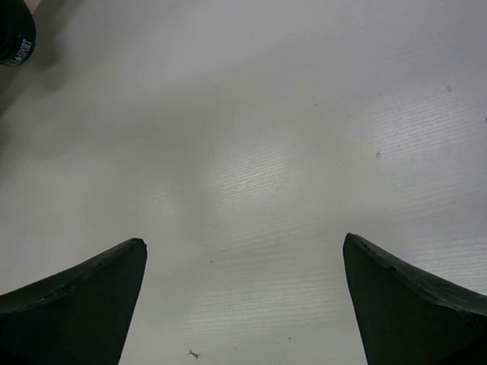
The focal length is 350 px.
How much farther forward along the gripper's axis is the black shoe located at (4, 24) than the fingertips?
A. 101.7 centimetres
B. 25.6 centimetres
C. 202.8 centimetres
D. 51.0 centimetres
B
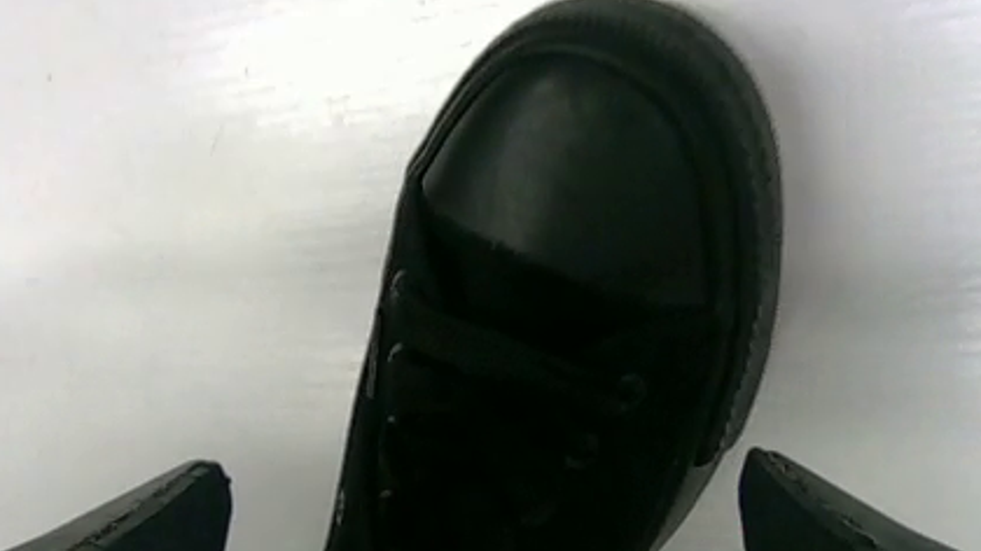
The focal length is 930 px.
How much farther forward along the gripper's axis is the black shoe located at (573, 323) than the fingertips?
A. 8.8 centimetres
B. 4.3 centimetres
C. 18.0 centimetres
B
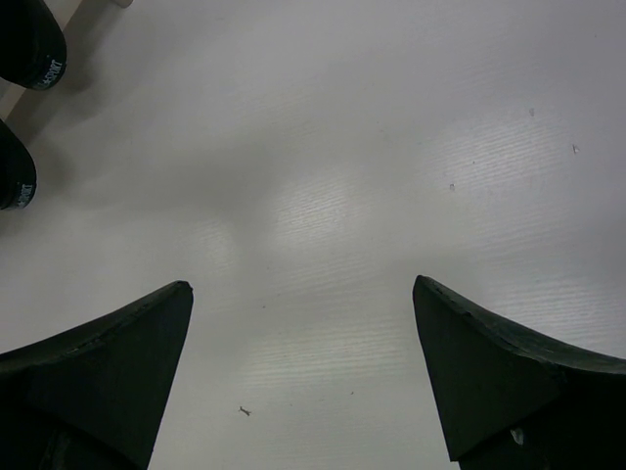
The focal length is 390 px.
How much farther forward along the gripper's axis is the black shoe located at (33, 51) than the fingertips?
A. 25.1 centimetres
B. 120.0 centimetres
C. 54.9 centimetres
A
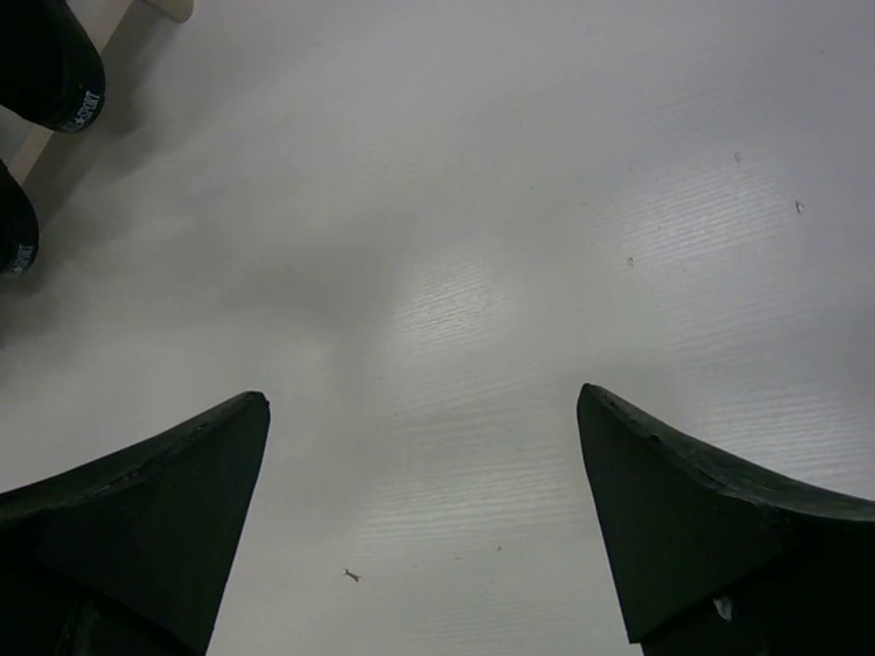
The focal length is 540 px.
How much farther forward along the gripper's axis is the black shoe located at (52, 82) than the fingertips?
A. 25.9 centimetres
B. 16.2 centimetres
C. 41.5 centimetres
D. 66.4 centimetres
A
